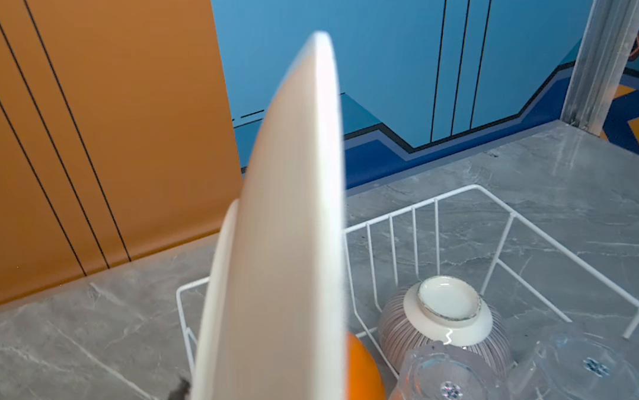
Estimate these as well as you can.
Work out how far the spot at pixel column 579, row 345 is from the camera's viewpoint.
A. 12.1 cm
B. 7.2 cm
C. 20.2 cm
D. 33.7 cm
D
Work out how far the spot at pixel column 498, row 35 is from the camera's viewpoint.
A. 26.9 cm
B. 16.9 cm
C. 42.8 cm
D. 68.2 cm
D
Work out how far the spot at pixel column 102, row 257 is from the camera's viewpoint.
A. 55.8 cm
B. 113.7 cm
A
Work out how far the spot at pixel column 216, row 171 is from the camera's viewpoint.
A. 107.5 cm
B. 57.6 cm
B
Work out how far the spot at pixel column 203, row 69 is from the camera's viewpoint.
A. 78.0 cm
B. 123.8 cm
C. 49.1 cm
C
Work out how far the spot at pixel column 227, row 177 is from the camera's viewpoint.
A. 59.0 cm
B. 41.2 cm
A
